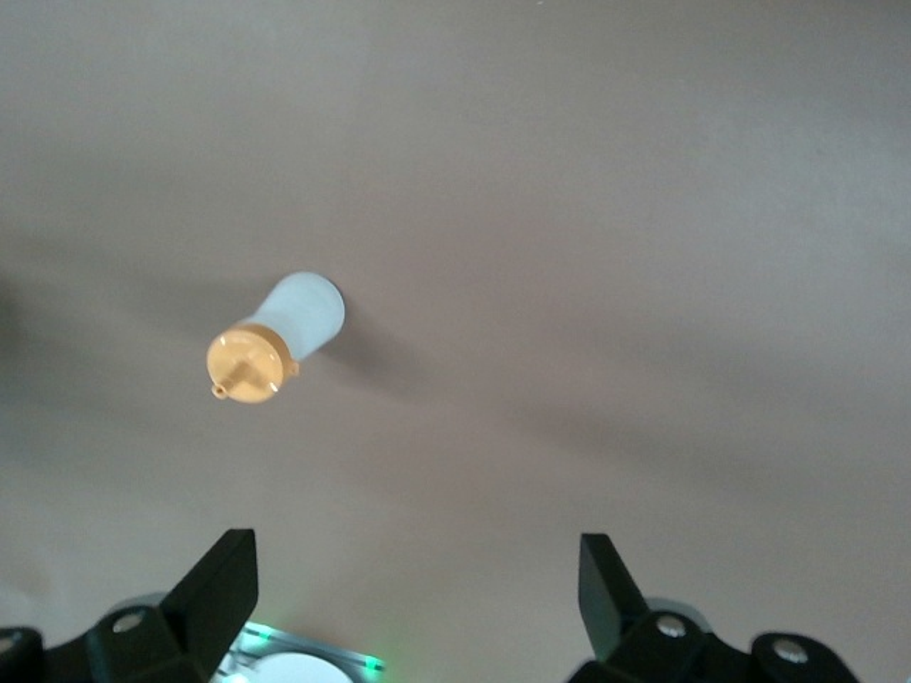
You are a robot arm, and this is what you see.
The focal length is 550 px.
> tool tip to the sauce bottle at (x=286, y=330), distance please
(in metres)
0.273 metres
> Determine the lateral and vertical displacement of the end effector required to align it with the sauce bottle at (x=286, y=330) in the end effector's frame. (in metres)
left by 0.113 metres, then up by 0.041 metres
